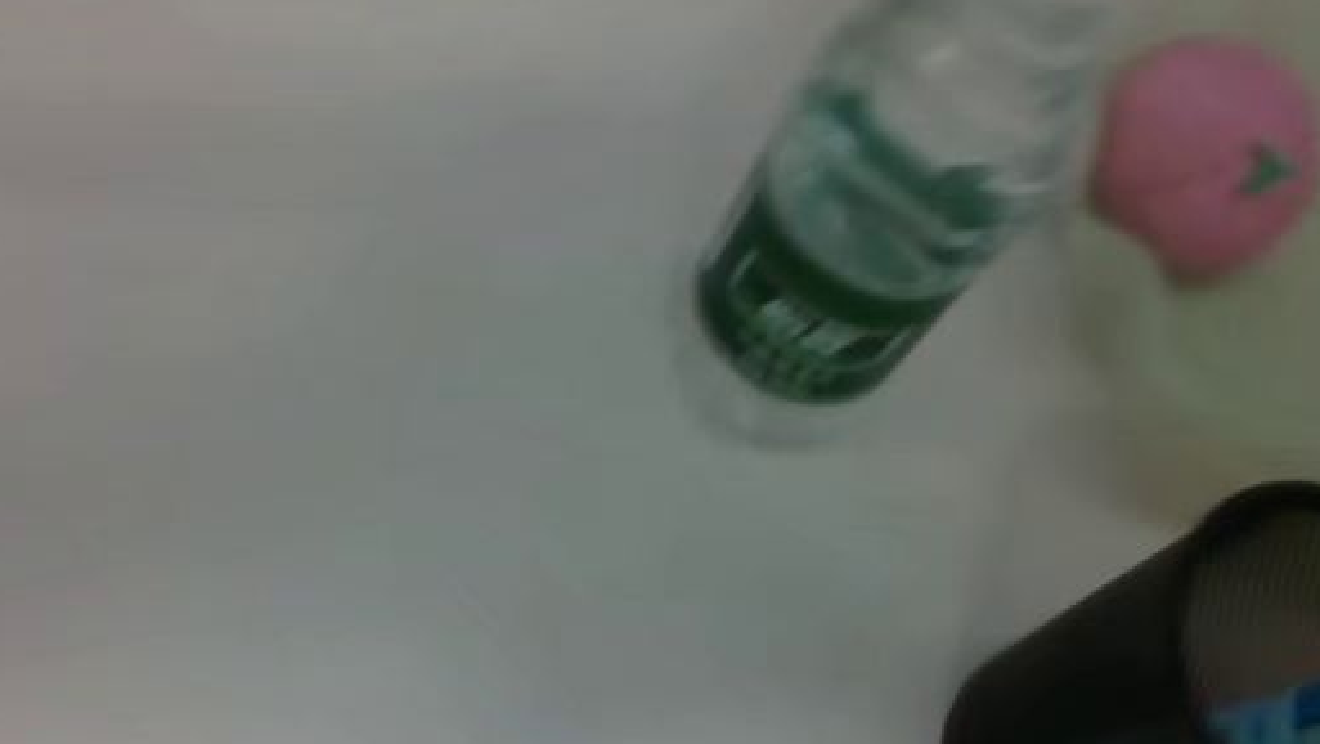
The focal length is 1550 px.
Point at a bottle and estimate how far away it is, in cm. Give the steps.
Pixel: (860, 240)
Opposite edges: (808, 70), (1038, 212)
Size in pixels = √((1038 − 808)² + (212 − 70)²) = 270 px
Actual size ≈ 6.0 cm
Depth = focal length × actual size ÷ size in pixels = 1550 × 6.0 ÷ 270 = 34.4 cm
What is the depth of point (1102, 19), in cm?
30.2
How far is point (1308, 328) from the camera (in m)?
0.487
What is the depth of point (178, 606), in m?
0.362
